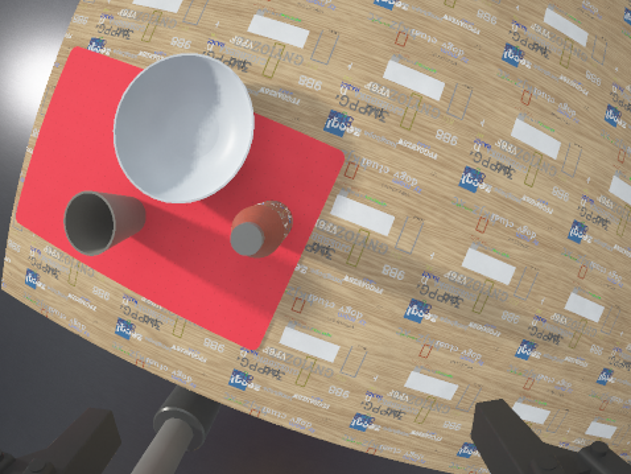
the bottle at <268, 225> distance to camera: 395 mm
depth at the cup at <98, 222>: 503 mm
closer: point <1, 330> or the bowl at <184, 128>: The bowl at <184, 128>
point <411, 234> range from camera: 536 mm
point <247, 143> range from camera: 488 mm
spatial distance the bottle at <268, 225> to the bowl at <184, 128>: 228 mm
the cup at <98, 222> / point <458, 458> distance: 677 mm
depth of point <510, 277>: 539 mm
